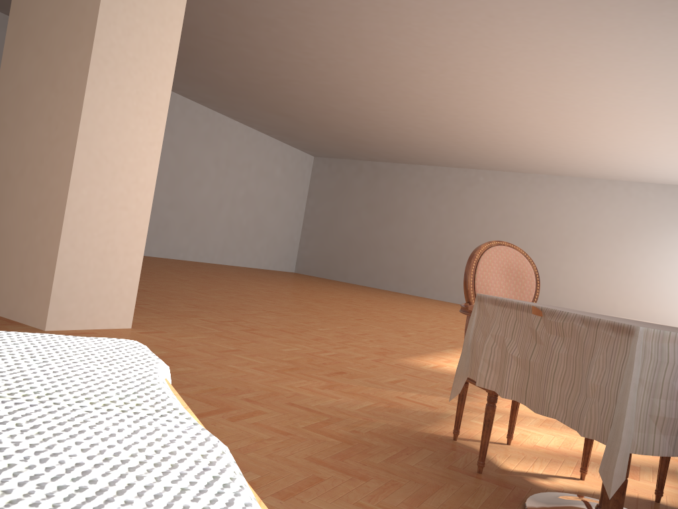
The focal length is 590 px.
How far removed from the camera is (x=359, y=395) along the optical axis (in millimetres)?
3197

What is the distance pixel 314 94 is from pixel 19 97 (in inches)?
351

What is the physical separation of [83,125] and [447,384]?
284cm

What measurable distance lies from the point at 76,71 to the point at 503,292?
2.80 metres

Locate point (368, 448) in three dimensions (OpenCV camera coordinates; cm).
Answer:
(12, 74, 232)

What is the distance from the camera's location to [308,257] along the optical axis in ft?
65.0

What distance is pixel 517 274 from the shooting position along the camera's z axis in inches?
108

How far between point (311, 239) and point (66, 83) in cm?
1624

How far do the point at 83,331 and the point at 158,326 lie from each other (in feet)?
2.37

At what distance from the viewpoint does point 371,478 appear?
2.00 m

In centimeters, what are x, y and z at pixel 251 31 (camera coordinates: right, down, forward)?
(-137, -361, 921)

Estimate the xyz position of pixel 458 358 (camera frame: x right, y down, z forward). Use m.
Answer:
(1.09, 0.89, 5.37)

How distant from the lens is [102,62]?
356 centimetres

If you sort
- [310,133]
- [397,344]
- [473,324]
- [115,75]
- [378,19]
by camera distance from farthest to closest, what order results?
[310,133] → [378,19] → [397,344] → [115,75] → [473,324]

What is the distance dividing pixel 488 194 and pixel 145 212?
47.0 feet

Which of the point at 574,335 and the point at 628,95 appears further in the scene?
the point at 628,95

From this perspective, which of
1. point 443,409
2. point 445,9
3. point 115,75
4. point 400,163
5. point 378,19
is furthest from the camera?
point 400,163

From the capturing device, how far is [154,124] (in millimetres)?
3979

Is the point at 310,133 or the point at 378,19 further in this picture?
the point at 310,133

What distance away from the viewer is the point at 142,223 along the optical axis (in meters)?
4.02

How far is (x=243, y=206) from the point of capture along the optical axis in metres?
17.1

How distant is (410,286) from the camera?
18.0 meters

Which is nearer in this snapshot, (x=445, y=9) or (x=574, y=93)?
(x=445, y=9)
